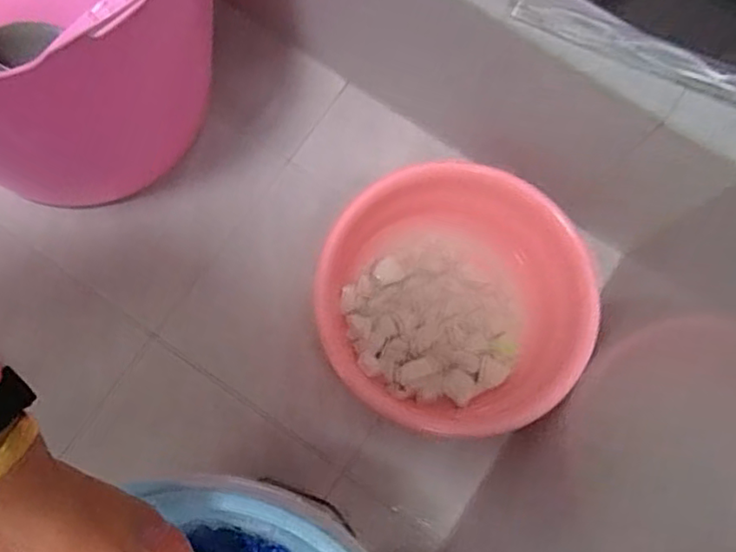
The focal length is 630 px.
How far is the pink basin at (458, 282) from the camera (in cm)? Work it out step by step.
Opposite edges: (314, 298), (600, 298)
True size ≈ 34.9 cm
Size in the image = 600 - 314 = 286 px
Depth = focal length × true size / size in the image = 630 × 34.9 / 286 = 76.9 cm
